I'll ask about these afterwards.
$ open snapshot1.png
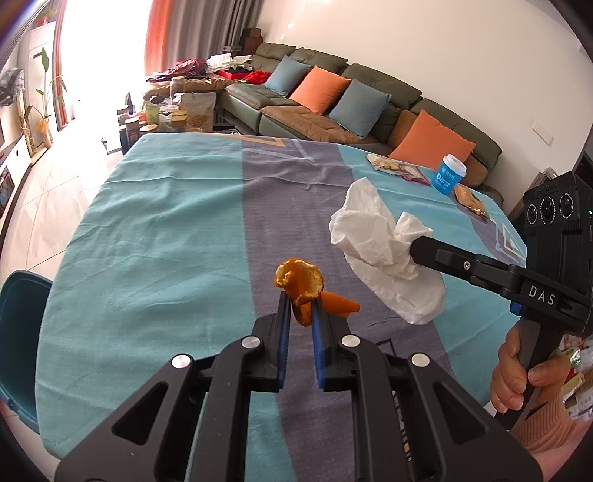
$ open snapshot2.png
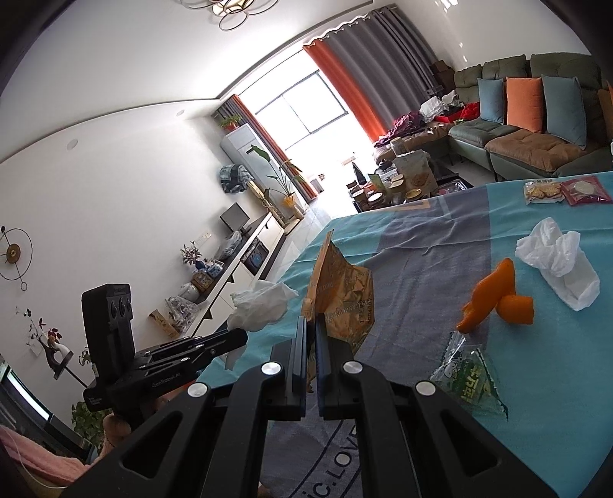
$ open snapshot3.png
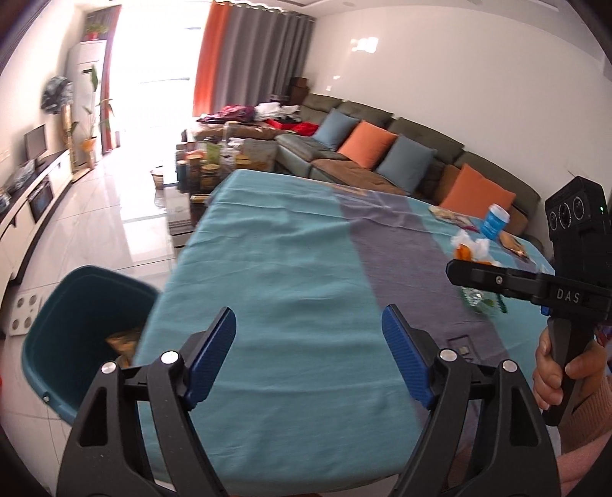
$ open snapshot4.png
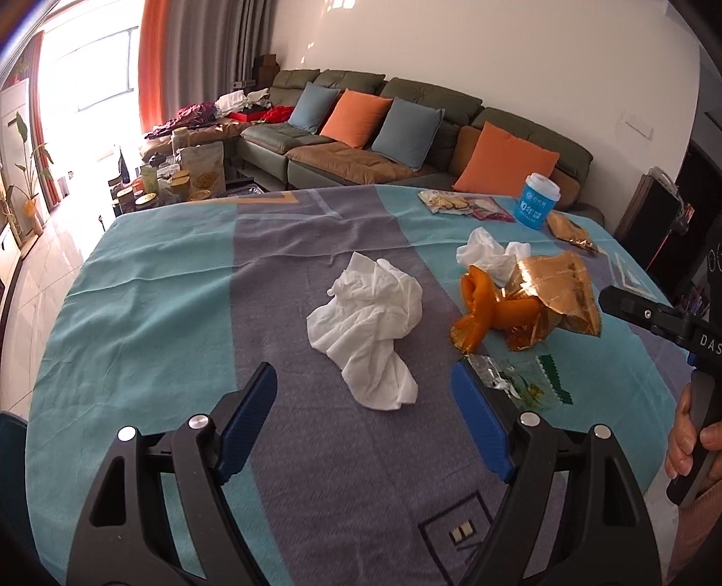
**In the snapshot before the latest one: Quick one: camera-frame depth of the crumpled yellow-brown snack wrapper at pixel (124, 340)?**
8.6 in

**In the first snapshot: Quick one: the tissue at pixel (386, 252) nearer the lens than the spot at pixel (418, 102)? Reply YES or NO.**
YES

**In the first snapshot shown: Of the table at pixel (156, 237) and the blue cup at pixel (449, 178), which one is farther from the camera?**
the blue cup

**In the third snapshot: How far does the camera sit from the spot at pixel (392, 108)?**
79.3 in

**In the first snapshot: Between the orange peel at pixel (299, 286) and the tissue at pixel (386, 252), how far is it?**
2.2 in

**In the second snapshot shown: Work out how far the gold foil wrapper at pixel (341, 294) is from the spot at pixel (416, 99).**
154.0 in

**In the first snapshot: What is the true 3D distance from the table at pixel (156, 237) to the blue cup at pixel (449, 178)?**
20.3 in

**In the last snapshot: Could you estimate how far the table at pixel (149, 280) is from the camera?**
7.1 in

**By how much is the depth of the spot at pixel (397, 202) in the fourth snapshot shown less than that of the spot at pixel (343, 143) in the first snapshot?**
37.4 in

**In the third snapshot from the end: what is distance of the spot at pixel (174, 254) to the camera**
80.5 in

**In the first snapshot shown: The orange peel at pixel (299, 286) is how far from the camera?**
4.5 in

